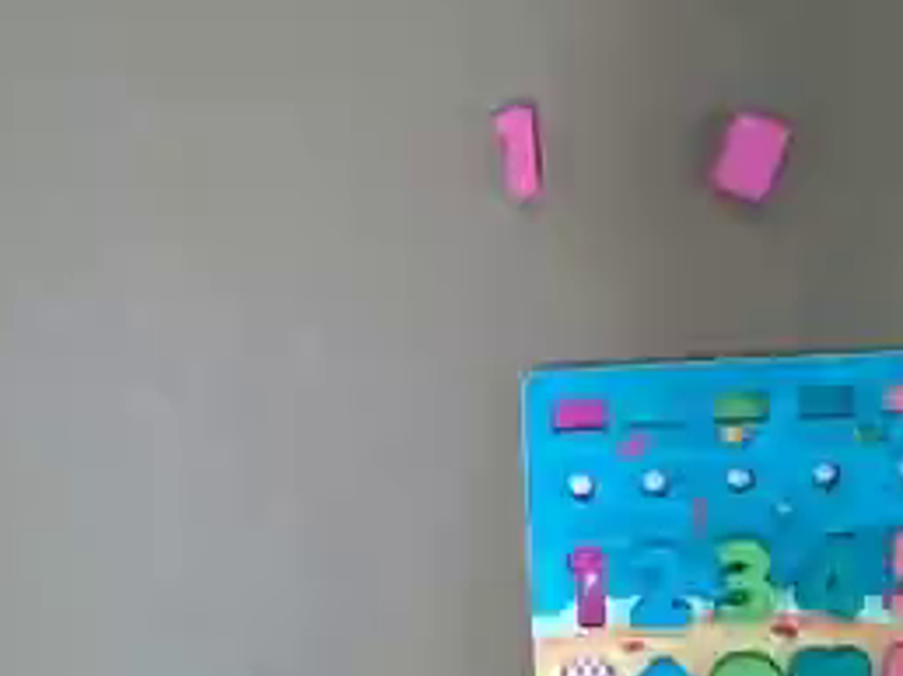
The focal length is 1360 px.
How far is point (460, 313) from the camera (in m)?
0.61
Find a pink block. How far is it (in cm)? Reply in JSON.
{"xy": [750, 155], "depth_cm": 58.3}
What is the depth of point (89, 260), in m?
0.61
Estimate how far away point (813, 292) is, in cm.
60.3
